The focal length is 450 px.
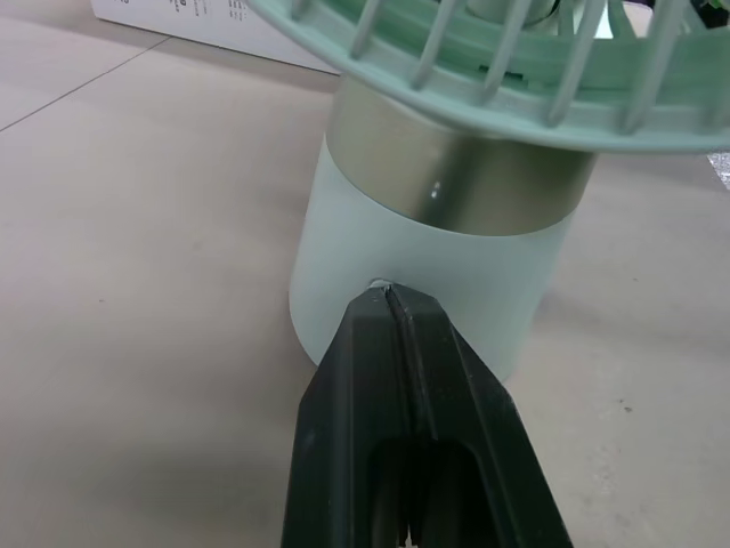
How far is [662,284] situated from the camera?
0.586ft

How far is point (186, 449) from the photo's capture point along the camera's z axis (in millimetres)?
112

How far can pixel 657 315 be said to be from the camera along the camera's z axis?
0.166m

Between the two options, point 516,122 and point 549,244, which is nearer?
point 516,122

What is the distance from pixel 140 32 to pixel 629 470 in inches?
14.93

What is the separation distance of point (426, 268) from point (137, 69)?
0.863 feet

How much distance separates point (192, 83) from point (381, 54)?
0.787ft

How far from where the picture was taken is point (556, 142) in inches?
2.57

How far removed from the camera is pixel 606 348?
5.98 inches

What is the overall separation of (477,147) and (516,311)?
0.048 m

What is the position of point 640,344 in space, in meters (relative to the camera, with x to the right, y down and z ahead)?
(0.096, 0.025, 0.155)

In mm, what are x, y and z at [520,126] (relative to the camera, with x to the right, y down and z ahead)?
(23, -21, 65)

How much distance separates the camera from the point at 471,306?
0.104 m

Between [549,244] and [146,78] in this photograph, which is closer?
[549,244]

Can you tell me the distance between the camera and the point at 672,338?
6.23 inches

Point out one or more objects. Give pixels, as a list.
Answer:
- brushed metal band [456, 171]

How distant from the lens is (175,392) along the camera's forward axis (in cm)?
12.3
